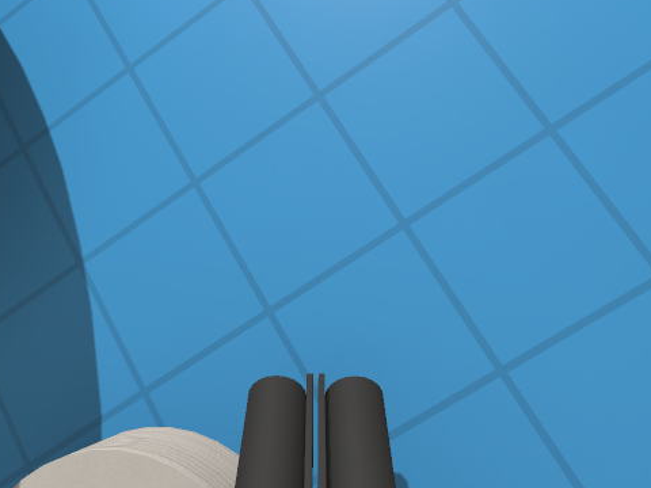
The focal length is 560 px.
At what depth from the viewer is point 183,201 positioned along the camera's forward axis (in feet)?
0.416

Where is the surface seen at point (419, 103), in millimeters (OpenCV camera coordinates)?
(20, -29, 117)

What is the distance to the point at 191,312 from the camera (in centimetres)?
12.4

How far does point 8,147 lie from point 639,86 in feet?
0.469

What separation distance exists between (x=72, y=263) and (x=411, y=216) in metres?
0.080

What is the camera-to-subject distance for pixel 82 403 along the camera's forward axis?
12.8 centimetres

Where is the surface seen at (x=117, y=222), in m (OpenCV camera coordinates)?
(-0.049, -0.005, 0.130)

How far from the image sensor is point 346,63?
122 millimetres

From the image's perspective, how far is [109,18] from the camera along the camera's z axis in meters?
0.136

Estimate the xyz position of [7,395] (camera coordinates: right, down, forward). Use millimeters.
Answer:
(-75, 36, 132)

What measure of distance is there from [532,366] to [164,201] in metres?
0.085

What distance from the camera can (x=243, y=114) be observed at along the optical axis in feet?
0.412

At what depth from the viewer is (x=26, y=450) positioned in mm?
130

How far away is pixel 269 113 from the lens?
12.4 cm

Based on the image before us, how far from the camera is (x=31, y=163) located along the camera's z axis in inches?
5.38
